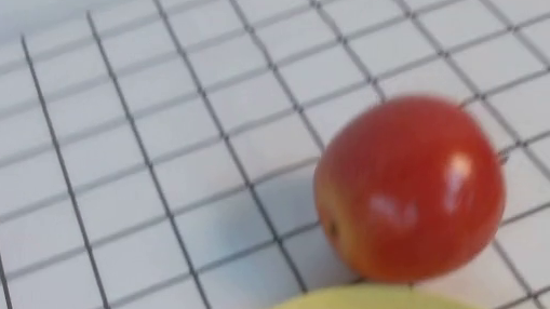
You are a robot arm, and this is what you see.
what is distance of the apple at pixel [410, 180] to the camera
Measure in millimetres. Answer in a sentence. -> Seen from the camera, the apple at pixel [410, 180] lies at a depth of 270 millimetres.
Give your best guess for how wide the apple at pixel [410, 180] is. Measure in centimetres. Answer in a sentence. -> Side to side, the width of the apple at pixel [410, 180] is about 8.0 centimetres.
